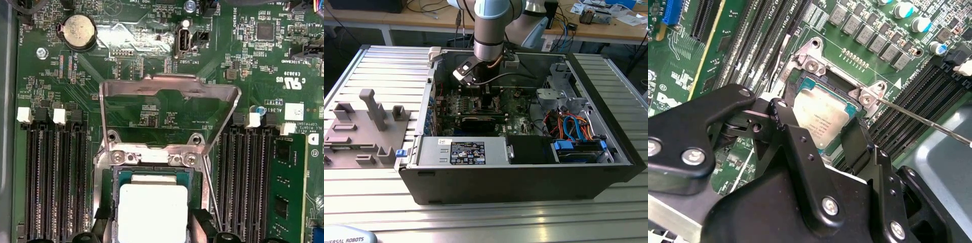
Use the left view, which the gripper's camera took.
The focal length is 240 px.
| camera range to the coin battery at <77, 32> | 15.0 centimetres. |
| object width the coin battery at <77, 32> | 2.3 centimetres. |
